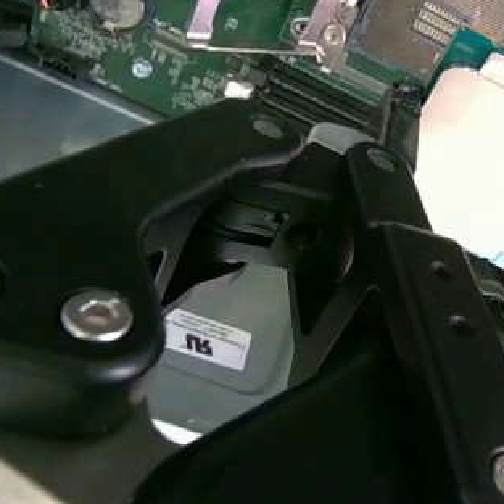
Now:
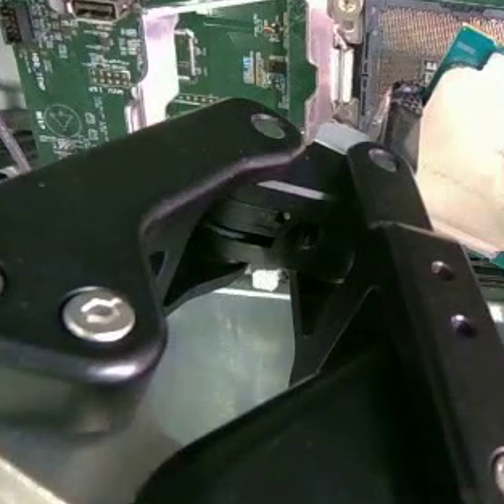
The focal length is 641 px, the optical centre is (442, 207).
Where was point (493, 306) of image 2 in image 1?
hidden
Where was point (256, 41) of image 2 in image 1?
out of view
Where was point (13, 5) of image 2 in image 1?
out of view
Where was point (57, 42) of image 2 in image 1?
out of view
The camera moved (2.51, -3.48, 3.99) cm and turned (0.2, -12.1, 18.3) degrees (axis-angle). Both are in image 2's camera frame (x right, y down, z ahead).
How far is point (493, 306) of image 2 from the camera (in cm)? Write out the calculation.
In image 1: hidden, so can't triangulate
Depth ≈ 26.0 cm
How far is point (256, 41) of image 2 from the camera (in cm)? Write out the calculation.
In image 1: out of view, so can't triangulate
Depth ≈ 20.3 cm
